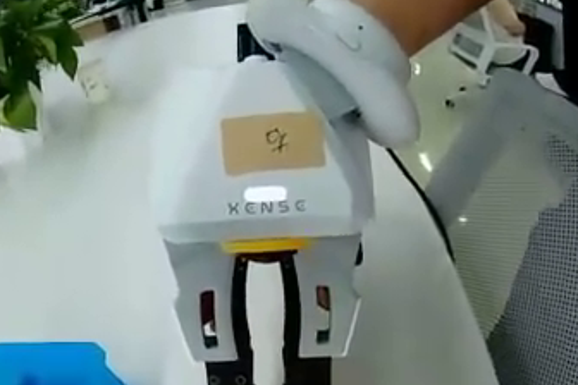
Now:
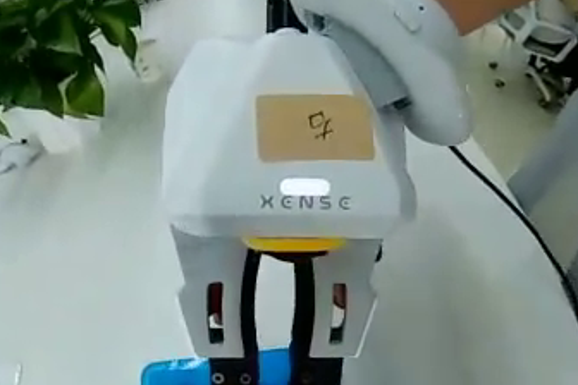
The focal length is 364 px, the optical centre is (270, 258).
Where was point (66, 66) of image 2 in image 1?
[6, 82]
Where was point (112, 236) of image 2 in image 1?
[18, 239]
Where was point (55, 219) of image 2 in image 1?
out of view
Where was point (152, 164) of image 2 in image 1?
[69, 176]
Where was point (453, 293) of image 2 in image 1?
hidden
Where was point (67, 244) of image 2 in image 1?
out of view
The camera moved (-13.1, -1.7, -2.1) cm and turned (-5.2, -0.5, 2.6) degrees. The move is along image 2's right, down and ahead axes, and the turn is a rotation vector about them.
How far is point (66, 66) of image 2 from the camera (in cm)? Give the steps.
Same point in image 1: (6, 82)
Lens distortion: too large to triangulate
Estimated depth ≈ 39.6 cm
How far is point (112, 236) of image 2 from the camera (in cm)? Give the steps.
Same point in image 1: (18, 239)
Lens distortion: too large to triangulate
Estimated depth ≈ 40.1 cm
